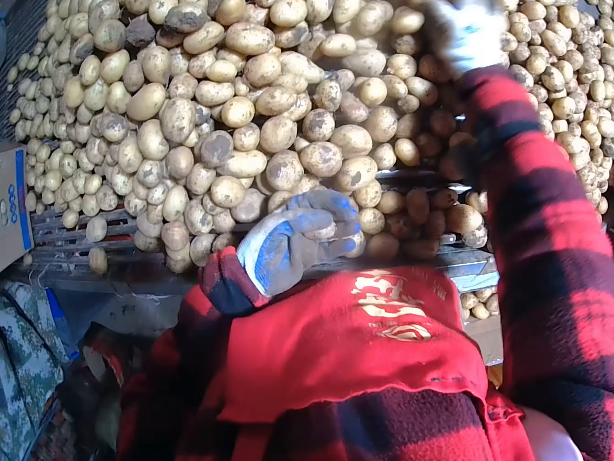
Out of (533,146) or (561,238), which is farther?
(533,146)

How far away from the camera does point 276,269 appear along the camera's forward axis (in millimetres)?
319

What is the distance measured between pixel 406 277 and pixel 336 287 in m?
0.103

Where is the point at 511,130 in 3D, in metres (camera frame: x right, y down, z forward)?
(0.206, -0.107, 0.222)

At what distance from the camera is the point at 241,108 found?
32.4 cm

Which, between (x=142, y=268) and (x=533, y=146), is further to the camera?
(x=142, y=268)

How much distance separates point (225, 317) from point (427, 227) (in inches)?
12.75

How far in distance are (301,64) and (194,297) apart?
332 millimetres

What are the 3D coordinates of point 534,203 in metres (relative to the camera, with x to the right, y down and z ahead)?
(0.193, -0.025, 0.183)

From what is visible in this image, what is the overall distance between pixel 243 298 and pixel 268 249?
62 millimetres

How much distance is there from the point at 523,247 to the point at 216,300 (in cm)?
30.8

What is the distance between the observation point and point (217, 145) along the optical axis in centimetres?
33.1

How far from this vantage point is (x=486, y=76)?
0.243 metres

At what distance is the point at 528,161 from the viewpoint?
19.7cm

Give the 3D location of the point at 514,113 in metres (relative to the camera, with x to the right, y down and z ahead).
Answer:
(0.212, -0.127, 0.219)

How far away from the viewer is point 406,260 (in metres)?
0.441

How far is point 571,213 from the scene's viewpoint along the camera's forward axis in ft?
0.510

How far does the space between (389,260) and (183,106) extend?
37.6cm

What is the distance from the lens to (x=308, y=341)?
21.2 cm

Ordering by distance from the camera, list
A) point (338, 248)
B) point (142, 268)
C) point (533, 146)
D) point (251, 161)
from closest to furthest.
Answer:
point (533, 146)
point (338, 248)
point (251, 161)
point (142, 268)

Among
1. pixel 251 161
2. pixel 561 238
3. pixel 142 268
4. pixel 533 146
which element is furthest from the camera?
pixel 142 268

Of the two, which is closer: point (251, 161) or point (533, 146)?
point (533, 146)

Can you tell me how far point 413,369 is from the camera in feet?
0.475
